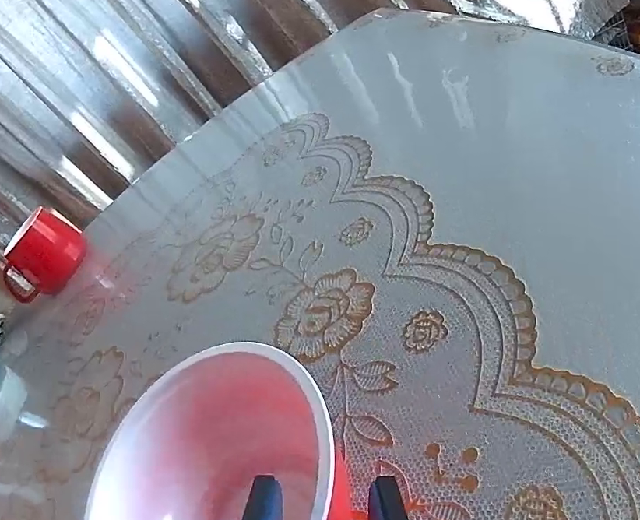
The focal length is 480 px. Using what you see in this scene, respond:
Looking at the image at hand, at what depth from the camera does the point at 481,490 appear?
138 millimetres

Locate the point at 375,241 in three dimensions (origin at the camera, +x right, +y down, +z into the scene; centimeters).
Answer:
(3.0, -1.0, 25.7)

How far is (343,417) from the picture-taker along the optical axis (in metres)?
0.189

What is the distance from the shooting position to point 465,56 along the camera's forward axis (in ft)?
1.187

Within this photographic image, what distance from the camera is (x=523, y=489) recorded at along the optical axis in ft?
0.427

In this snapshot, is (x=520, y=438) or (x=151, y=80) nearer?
(x=520, y=438)

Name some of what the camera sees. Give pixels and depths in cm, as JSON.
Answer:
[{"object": "bowl", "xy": [210, 458], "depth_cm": 17.7}]

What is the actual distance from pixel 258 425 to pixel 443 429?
0.227 ft

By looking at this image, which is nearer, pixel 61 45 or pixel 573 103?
pixel 573 103

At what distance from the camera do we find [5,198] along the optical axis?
4.926 ft

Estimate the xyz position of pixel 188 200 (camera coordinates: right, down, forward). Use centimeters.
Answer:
(-12.7, -6.1, 45.6)

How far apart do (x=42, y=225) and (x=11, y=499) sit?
12.80 inches

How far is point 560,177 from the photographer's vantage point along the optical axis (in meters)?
0.218

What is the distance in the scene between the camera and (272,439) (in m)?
0.169

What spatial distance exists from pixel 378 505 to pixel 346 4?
5.164 feet

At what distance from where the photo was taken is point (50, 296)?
1.791ft

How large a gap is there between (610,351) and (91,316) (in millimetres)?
420

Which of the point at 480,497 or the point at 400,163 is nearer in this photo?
the point at 480,497
